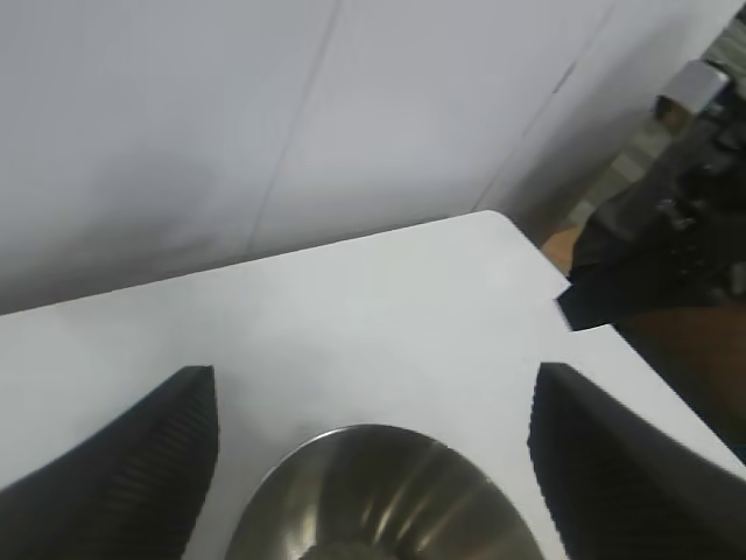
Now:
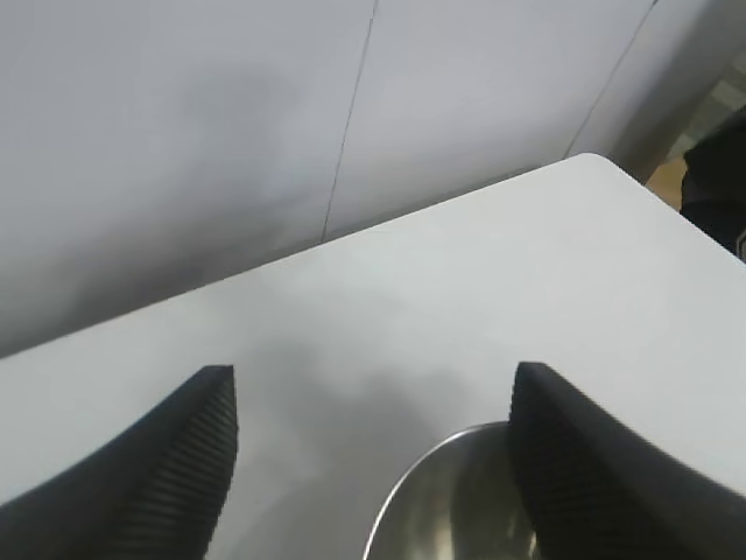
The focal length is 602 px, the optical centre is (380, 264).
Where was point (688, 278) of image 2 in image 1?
[557, 328]
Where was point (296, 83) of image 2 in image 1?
[242, 118]
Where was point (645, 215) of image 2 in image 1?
[529, 270]
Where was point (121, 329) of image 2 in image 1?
[48, 318]
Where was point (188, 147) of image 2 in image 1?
[135, 161]
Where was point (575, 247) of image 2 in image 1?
[467, 291]
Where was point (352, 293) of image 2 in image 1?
[268, 309]
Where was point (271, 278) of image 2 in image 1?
[195, 287]
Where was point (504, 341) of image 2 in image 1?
[396, 364]
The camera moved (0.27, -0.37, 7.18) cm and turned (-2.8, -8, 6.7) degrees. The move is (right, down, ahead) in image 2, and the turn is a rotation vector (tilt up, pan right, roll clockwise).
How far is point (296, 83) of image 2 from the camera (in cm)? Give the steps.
Same point in image 1: (242, 118)
Lens distortion: small
Corrected for the turn = (242, 118) rotated by (2.8, 8, -6.7) degrees = (309, 102)
Parallax in y = 102 - 83 = 19 px
Pixels from centre = 102 - 264 = -162 px
Depth = (focal length * move down - pixels from centre * move ahead) / parallax = (602 * (-0.37) - (-162) * 7.18) / 19 = (-222.74 - (-1163.16)) / 19 = 940.42 / 19 = 49.5 cm
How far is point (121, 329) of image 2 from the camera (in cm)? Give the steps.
Same point in image 1: (48, 318)
Lens distortion: small
Corrected for the turn = (48, 318) rotated by (2.8, 8, -6.7) degrees = (158, 317)
Parallax in x = 158 - 121 = 37 px
Pixels from centre = 158 - 380 = -222 px
Depth = (focal length * move right - pixels from centre * move ahead) / parallax = (602 * 0.27 - (-222) * 7.18) / 37 = (162.54 - (-1593.96)) / 37 = 1756.5 / 37 = 47.5 cm
